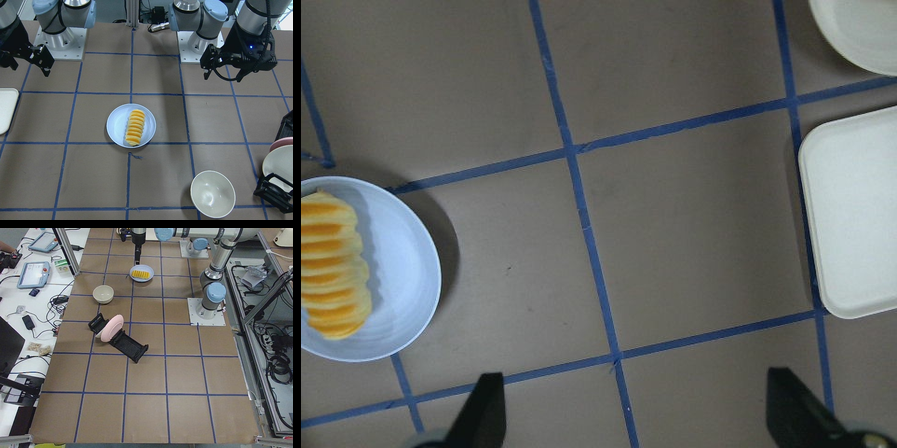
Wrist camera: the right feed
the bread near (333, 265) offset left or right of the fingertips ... left by 28cm
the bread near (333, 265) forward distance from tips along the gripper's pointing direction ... 27cm
